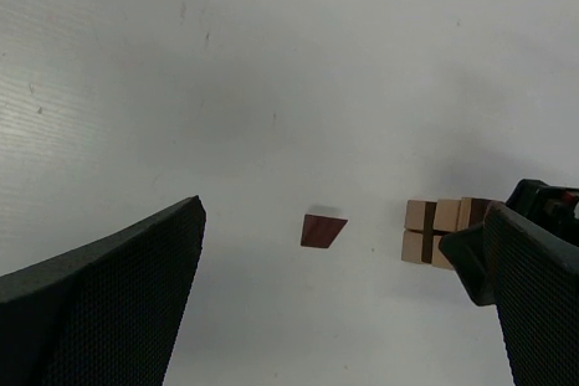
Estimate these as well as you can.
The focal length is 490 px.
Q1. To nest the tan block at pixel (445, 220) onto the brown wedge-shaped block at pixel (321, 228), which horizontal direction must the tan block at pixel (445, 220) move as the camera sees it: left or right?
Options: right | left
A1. left

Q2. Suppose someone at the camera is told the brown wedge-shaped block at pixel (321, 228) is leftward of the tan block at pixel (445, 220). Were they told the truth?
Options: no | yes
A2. yes

